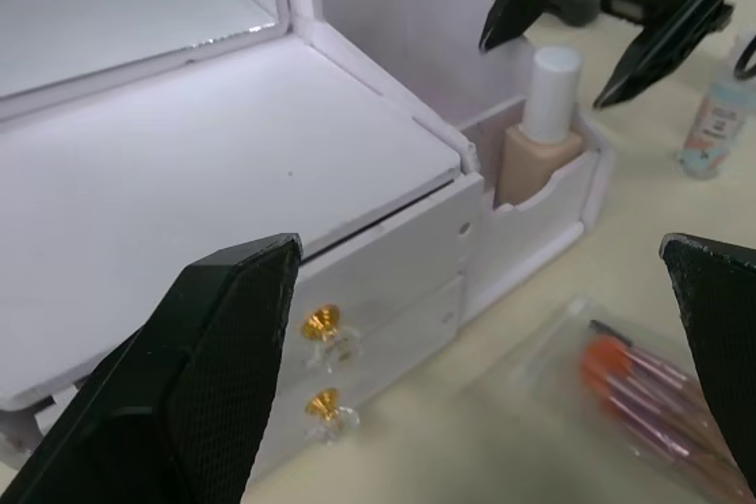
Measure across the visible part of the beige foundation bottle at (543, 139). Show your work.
Real span ≈ 7.4 cm
Opposite edges: (537, 191), (556, 47)
Span in pixels = √((556 - 537)² + (191 - 47)²) = 145 px
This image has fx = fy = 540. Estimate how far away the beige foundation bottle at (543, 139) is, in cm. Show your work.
Depth = focal length × real span / span in pixels = 540 × 7.4 / 145 = 27.6 cm
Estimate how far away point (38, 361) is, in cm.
13.3
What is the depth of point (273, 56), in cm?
24.6
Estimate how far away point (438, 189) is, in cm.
19.6
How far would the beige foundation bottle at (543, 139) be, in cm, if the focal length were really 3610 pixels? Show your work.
Depth = focal length × real span / span in pixels = 3610 × 7.4 / 145 = 184.2 cm
